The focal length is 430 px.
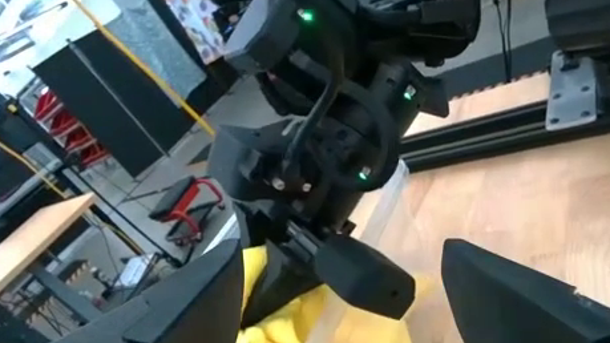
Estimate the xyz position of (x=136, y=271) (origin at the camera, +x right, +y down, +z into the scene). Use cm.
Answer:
(-111.9, 66.6, 282.8)

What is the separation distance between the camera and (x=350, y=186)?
268 mm

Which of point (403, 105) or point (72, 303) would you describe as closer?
point (403, 105)

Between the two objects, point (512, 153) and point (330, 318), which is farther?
point (512, 153)

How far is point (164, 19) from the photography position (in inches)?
215.64

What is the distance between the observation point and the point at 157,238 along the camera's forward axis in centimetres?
331.0

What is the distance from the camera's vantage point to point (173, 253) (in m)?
3.042

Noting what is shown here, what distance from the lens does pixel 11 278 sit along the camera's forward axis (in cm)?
143.7

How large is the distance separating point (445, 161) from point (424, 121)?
140 mm

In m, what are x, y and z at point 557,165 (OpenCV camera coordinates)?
(0.279, -0.006, 0.472)

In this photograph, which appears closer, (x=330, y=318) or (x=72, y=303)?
(x=330, y=318)

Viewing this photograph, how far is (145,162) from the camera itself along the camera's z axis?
517.8cm

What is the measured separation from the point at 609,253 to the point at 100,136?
17.470 feet

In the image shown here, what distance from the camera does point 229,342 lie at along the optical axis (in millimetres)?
90

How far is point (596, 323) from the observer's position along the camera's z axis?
62mm

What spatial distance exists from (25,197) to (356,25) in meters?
2.632

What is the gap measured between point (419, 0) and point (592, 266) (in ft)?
0.869

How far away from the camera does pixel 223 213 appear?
126.53 inches

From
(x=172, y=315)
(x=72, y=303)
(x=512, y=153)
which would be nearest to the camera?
(x=172, y=315)

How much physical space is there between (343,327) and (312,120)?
149 millimetres

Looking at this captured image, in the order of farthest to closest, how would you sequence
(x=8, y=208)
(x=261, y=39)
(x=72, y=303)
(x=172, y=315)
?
(x=8, y=208)
(x=72, y=303)
(x=261, y=39)
(x=172, y=315)

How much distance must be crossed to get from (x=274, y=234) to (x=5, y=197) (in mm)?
2696

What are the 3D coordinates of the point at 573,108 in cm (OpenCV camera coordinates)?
(30.7, -7.2, 49.1)
